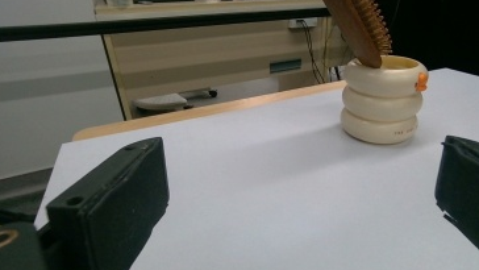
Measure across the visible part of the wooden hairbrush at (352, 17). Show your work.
True size ~ 4.5 cm
Edge pixels: (339, 25), (376, 4)
Size in the image = sqrt((376 - 339)**2 + (25 - 4)**2) = 43 px
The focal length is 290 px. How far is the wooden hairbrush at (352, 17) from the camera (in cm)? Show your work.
Distance = focal length * true size / size in the image = 290 * 4.5 / 43 = 30.3 cm
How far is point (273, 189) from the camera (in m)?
0.299
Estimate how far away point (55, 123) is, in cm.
125.8
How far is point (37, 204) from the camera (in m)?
1.237
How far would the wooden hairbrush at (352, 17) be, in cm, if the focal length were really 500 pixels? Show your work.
Distance = focal length * true size / size in the image = 500 * 4.5 / 43 = 52.3 cm
